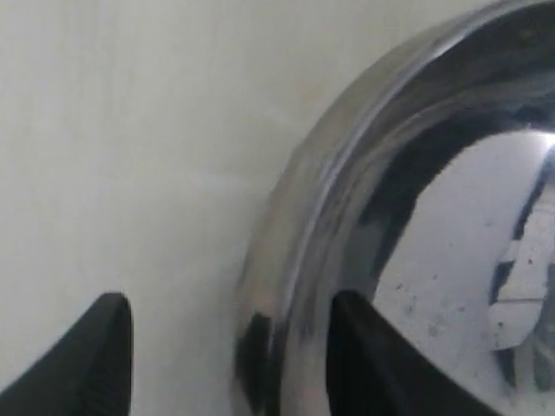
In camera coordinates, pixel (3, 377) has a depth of 0.133 m.
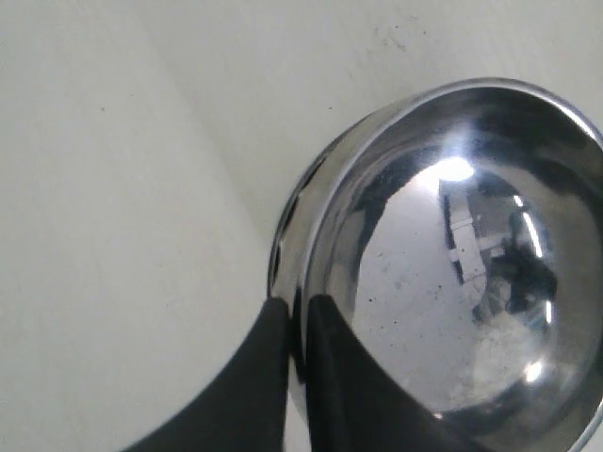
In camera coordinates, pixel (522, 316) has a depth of 0.191 m.
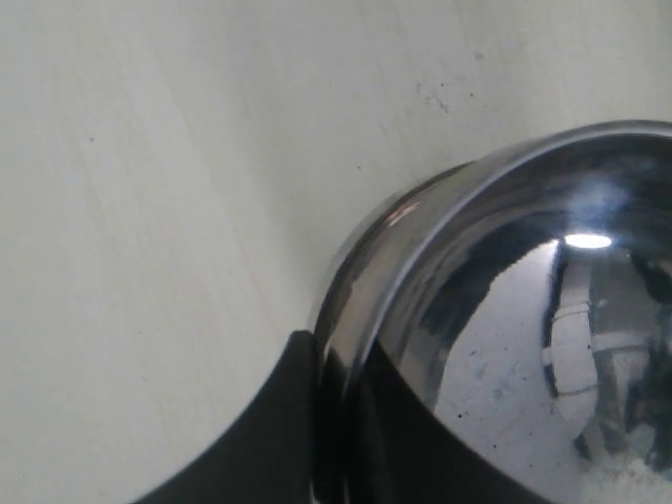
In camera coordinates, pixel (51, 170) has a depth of 0.200 m.
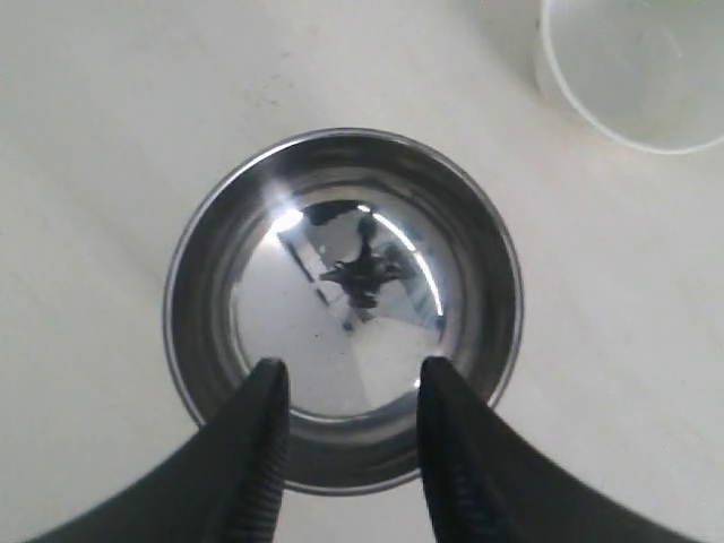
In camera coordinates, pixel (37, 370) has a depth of 0.261 m.
